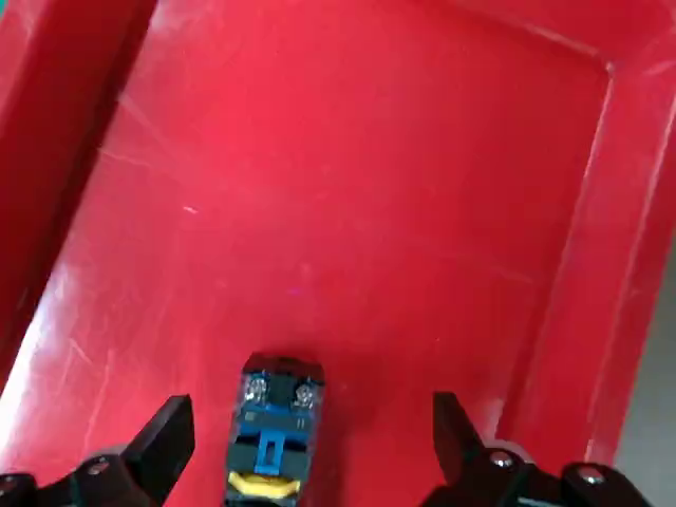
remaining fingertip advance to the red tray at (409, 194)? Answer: 3.5 centimetres
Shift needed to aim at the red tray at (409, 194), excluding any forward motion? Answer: right by 3.9 centimetres; up by 7.8 centimetres
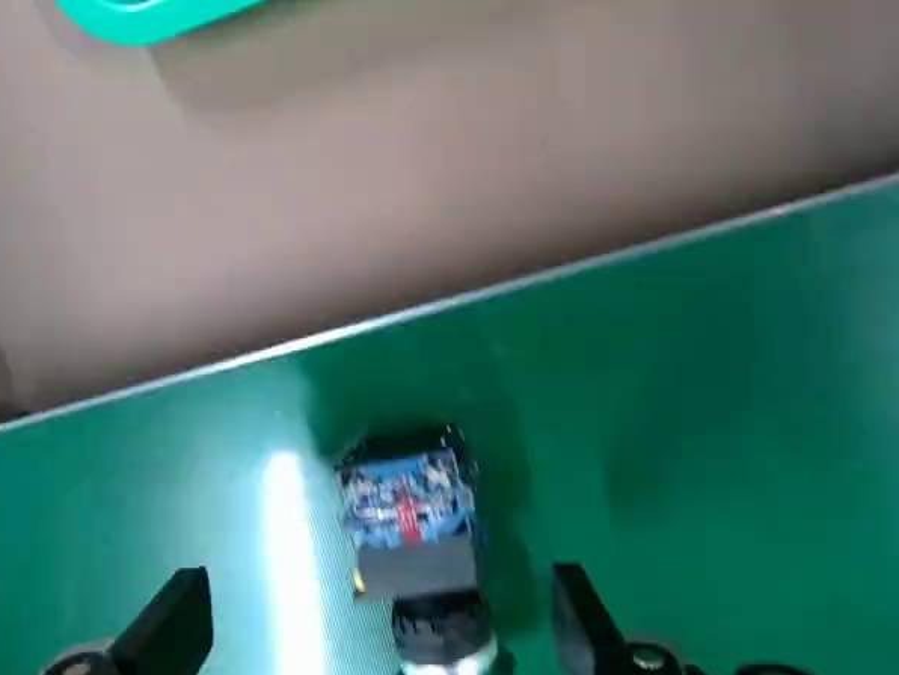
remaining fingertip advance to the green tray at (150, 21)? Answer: 6.8 centimetres
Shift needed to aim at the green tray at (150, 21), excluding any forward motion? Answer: left by 8.6 centimetres; up by 16.9 centimetres
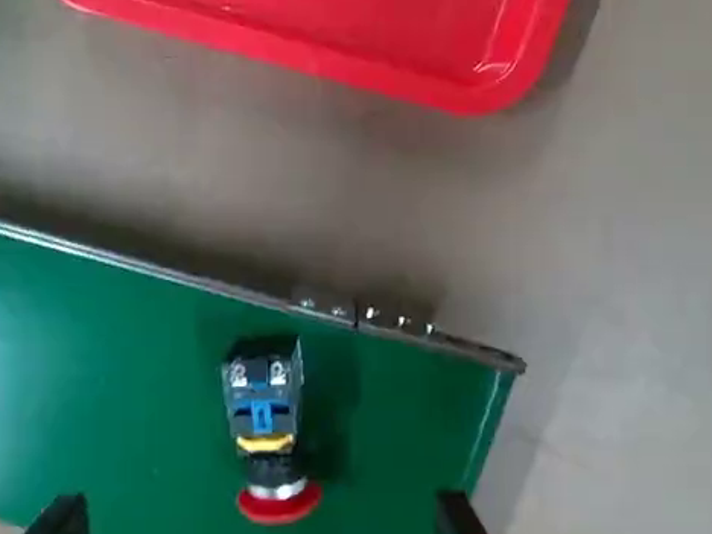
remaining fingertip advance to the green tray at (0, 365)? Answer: 13.4 centimetres
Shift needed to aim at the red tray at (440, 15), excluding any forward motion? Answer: right by 8.2 centimetres; up by 18.0 centimetres
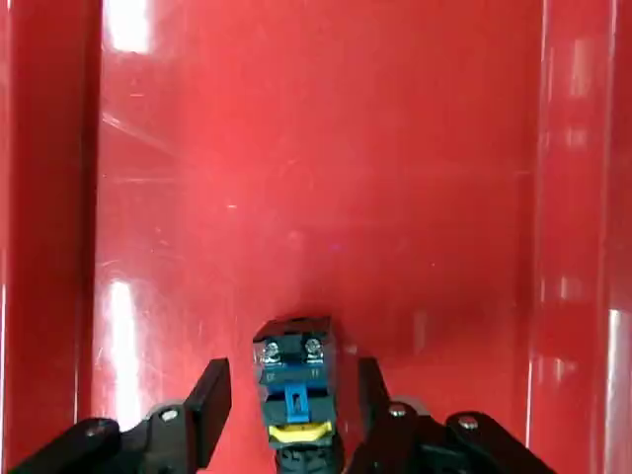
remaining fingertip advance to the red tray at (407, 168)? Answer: 2.7 centimetres
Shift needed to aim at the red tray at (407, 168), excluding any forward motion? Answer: right by 4.9 centimetres; up by 8.4 centimetres
